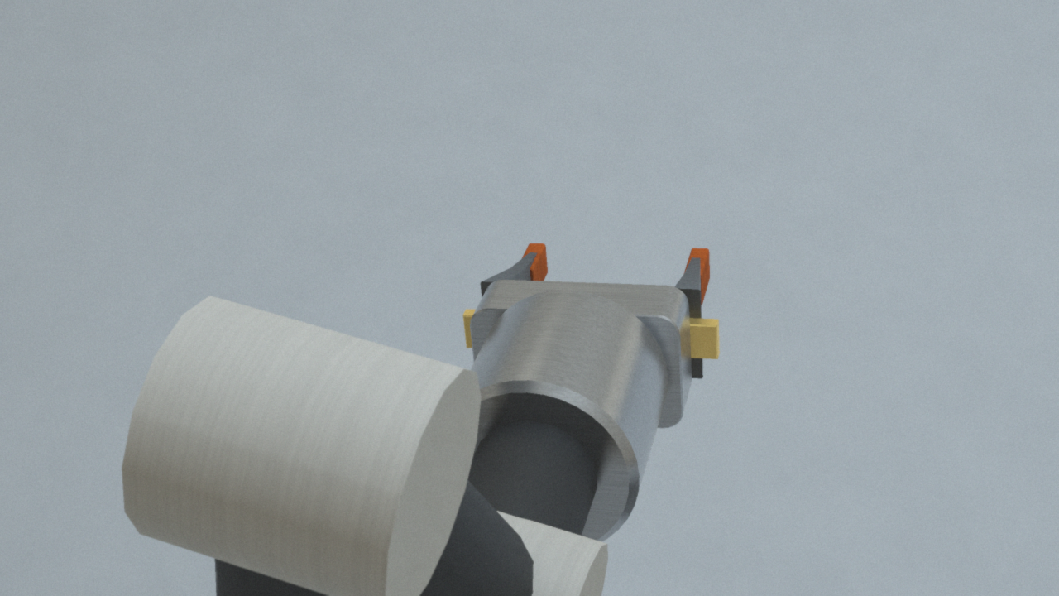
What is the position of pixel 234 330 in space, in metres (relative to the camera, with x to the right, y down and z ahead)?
(-0.064, 0.007, 0.352)

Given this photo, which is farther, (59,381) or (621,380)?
(59,381)

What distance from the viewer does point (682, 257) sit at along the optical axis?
3.968ft

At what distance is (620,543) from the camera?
1034 mm

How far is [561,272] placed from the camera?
1195 millimetres

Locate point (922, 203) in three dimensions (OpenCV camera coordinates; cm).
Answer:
(30.3, -7.3, 125.6)

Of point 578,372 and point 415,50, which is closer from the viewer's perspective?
point 578,372

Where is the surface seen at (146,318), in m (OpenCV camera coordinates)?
(-0.271, 0.014, 1.154)

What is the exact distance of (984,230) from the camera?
1.237m

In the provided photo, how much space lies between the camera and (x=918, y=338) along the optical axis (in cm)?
115.9

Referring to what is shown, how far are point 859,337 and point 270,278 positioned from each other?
16.74 inches

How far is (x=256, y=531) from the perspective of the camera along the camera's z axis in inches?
13.48

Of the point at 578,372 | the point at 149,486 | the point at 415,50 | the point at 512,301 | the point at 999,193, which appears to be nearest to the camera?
the point at 149,486

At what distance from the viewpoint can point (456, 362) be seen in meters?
1.134

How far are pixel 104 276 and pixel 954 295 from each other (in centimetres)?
61.8

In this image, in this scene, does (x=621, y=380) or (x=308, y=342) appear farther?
(x=621, y=380)

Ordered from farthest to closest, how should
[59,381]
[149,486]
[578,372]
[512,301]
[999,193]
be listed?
[999,193]
[59,381]
[512,301]
[578,372]
[149,486]

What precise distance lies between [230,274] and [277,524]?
2.838 feet

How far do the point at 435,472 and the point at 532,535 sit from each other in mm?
135

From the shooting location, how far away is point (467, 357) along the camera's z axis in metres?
1.137

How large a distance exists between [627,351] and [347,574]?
0.249 metres

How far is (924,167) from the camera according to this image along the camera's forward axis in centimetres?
128.4

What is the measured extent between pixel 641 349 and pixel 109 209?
0.741 m
